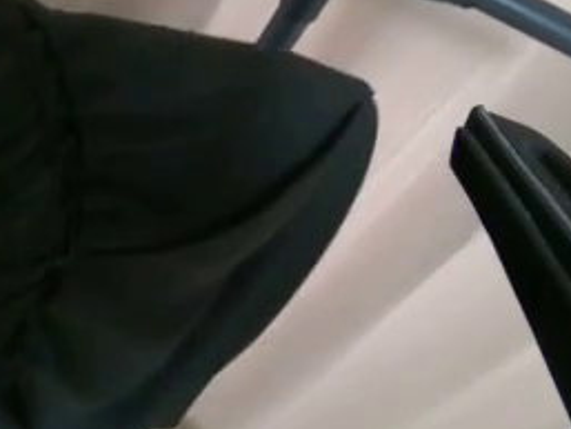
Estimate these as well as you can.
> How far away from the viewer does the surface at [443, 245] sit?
About 90.4 cm.
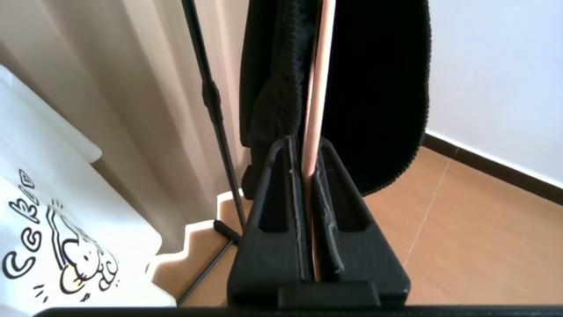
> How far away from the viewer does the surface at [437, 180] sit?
About 139.8 cm.
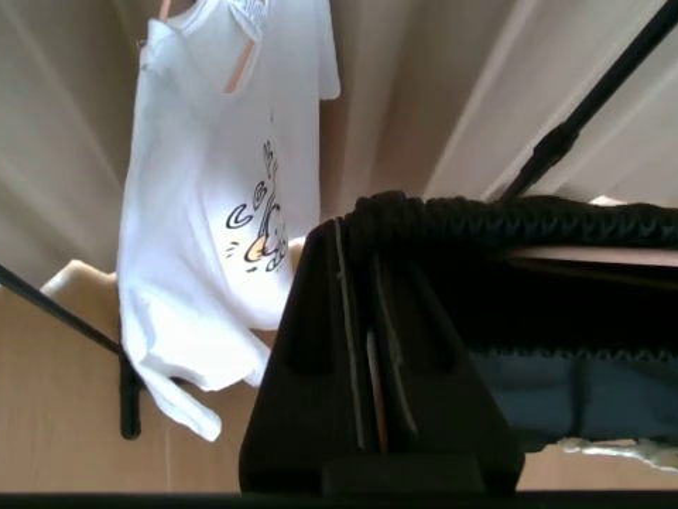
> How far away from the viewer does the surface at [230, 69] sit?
About 34.8 cm.
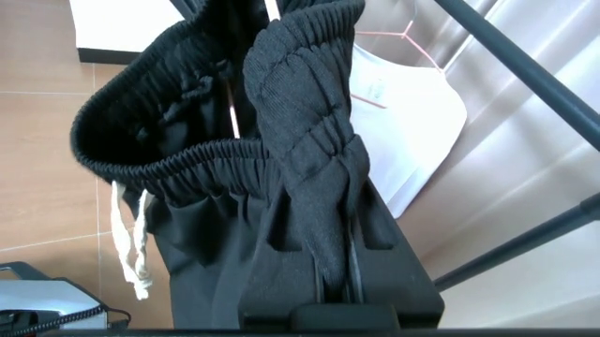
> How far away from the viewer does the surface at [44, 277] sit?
About 81.0 cm.
